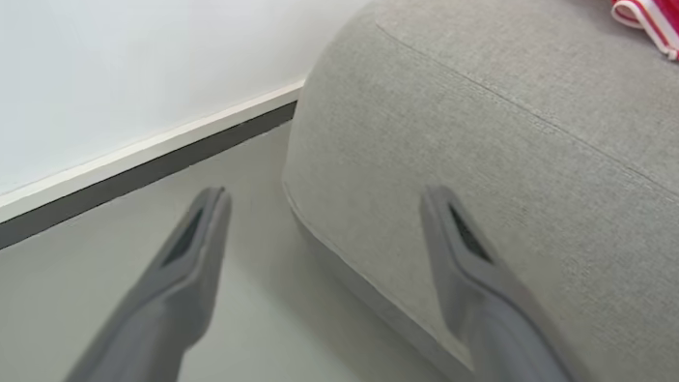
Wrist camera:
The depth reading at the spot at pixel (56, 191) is 53 centimeters.
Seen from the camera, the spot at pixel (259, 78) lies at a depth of 71 centimeters.
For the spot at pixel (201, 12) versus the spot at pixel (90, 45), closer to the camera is the spot at pixel (90, 45).
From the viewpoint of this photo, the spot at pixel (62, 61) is 46 centimeters away.
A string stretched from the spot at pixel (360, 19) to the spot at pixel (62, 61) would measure 31 centimeters.
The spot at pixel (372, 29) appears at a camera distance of 40 centimeters.
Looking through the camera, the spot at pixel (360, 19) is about 42 centimeters away.
